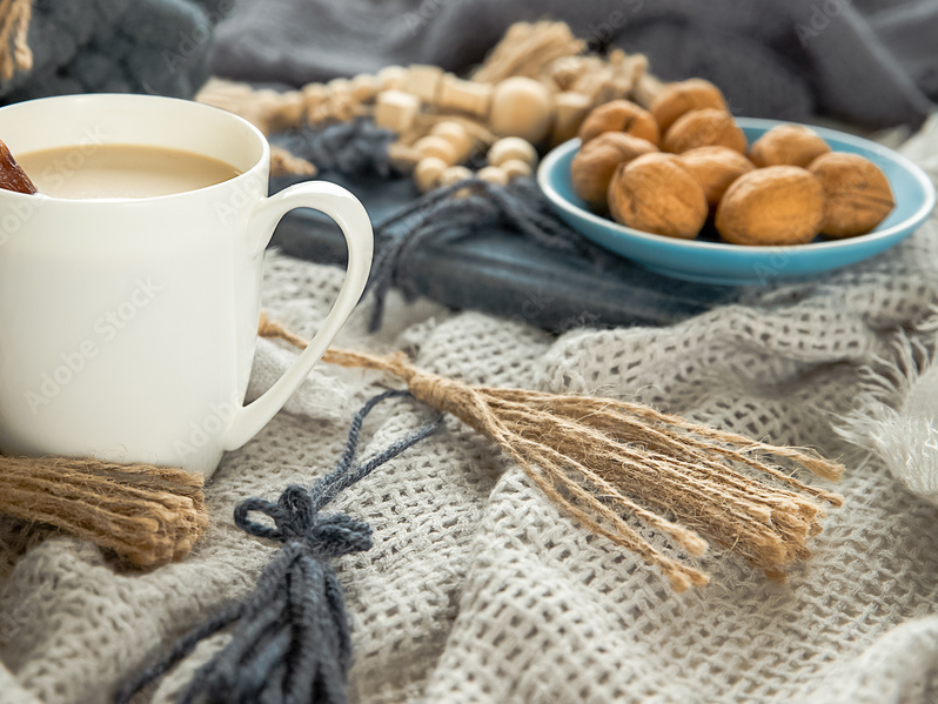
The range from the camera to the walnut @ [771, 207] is 41.2 centimeters.
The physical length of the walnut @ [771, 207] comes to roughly 3.6 centimeters.
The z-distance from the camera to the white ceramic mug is 32.1 centimeters.
